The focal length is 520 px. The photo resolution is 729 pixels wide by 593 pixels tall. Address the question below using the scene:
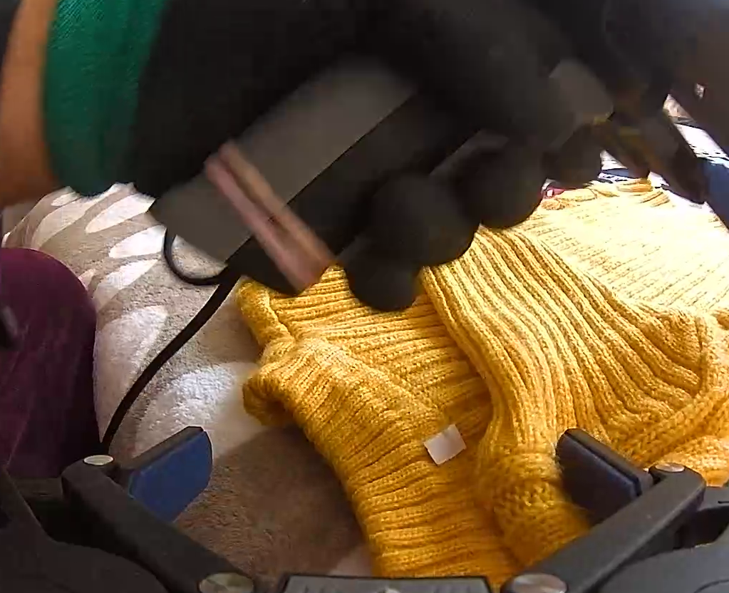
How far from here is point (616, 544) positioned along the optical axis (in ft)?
0.209

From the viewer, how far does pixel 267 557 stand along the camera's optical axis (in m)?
0.150

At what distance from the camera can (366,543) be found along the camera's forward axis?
0.151 metres

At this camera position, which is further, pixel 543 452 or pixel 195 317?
pixel 195 317

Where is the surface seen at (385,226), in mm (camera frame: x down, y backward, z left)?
(-16, -117, -5)

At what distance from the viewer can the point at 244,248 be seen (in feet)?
0.377

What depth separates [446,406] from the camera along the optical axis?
0.188 metres

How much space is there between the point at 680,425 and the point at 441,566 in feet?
0.310

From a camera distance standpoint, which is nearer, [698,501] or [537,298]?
[698,501]

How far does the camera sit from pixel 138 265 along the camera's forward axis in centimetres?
35.5

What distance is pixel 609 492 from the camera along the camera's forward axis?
100mm

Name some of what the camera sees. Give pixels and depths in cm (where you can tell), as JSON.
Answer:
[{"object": "sweater", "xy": [603, 339], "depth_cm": 19.1}, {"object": "black cable", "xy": [160, 353]}, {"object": "white label", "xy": [445, 443], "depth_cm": 17.1}]

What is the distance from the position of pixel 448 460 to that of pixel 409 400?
0.100ft

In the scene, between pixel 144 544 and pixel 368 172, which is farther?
pixel 368 172

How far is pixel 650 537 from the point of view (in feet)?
0.213

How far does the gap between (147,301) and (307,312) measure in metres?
0.123

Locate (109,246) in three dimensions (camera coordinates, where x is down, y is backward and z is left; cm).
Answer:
(-4.1, -39.5, 20.7)

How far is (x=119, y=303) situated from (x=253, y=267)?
23.5 cm
